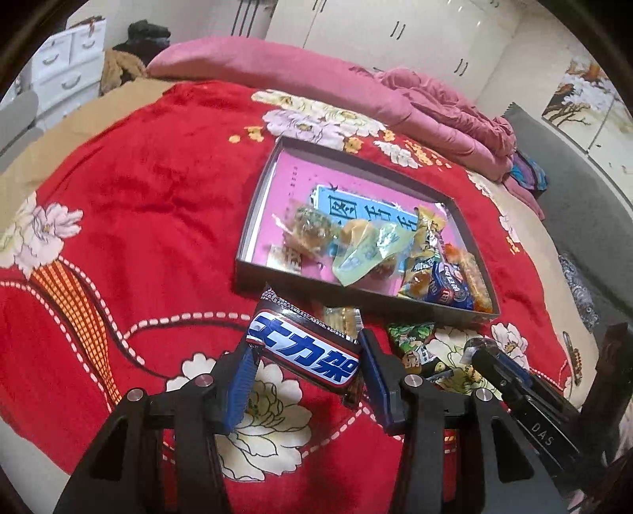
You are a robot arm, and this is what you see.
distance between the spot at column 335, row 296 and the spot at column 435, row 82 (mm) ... 1090
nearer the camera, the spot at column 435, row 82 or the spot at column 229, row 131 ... spot at column 229, row 131
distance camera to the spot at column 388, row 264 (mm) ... 214
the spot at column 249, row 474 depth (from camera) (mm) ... 108
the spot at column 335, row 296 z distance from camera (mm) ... 192
